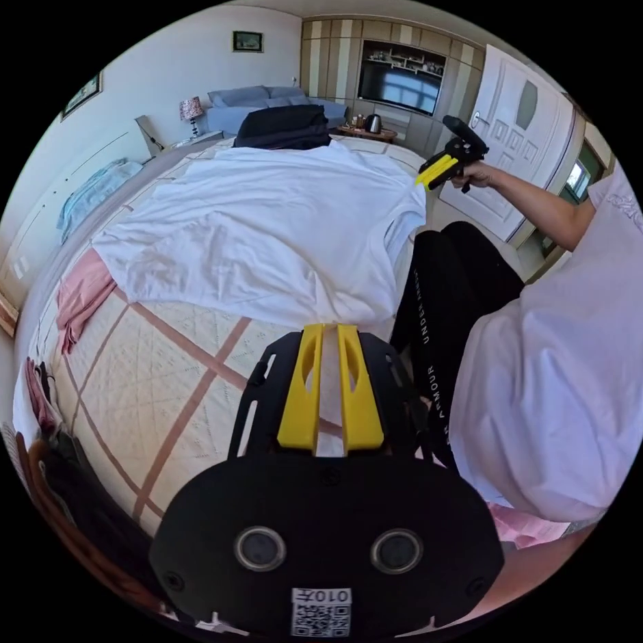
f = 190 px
How far does the camera sit from the point at (260, 332)? Measure in inches. Answer: Depth: 7.7 inches.
how about the point at (293, 329), is it farther than 20 inches from the camera Answer: No.
Depth estimate for the point at (490, 337), please. Measure in inches. Answer: 8.5 inches or so.
